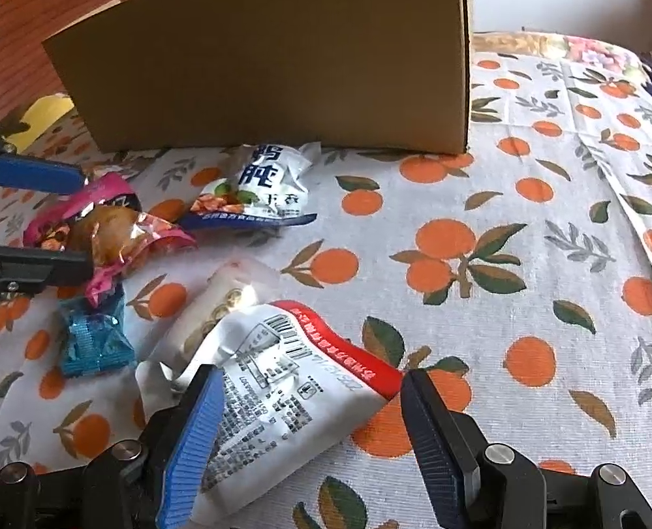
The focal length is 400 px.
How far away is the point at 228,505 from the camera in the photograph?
4.44 inches

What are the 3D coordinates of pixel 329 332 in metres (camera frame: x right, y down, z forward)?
(0.002, 0.025, 0.148)

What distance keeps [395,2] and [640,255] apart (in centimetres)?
16.4

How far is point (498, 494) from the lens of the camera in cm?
6.3

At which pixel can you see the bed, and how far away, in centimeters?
(550, 242), 16.3 centimeters

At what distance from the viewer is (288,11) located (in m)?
0.17

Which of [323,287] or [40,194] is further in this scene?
[40,194]

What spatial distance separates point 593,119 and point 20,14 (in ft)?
3.52

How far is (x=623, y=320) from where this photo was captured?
0.13 m

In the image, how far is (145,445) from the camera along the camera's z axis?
74 millimetres

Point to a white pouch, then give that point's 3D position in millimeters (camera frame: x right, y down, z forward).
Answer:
[284, 387], at (-13, 40, 125)

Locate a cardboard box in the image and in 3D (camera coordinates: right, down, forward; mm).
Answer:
(271, 55), at (-29, -114, 196)

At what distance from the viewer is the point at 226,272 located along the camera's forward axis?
0.539 ft

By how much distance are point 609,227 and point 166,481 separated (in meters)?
0.20

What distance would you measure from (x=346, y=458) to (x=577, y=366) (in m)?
0.09

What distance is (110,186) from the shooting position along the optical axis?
218 mm

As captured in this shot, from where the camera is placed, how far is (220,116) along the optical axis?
243mm

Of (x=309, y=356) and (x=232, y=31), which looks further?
(x=232, y=31)

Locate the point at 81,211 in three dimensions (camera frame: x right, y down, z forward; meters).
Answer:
(-0.140, -0.031, 0.200)

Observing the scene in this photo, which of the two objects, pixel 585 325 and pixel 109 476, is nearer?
pixel 109 476
